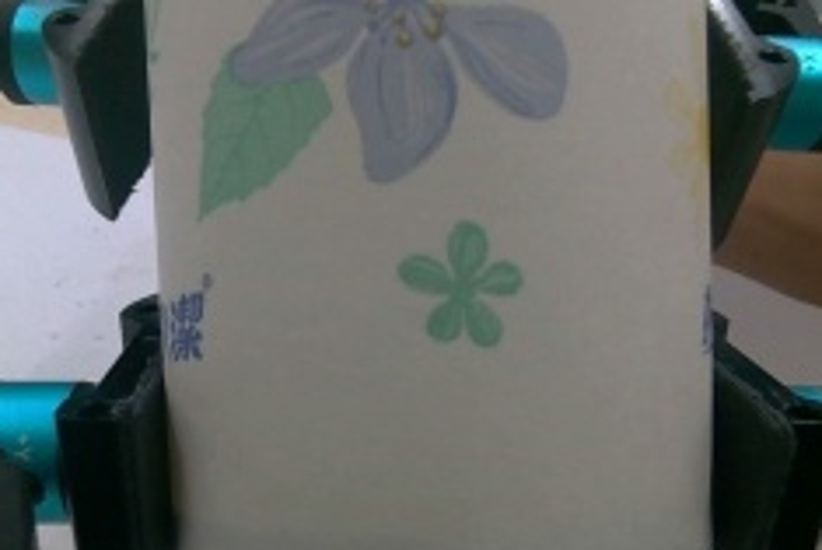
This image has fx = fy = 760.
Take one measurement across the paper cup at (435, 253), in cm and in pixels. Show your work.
Real size ≈ 4.9 cm
Edges: (159, 253), (708, 253)
Size in the image = 708 - 159 = 549 px
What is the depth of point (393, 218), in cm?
5.7
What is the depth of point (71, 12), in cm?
11.1
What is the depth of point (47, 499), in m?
0.074
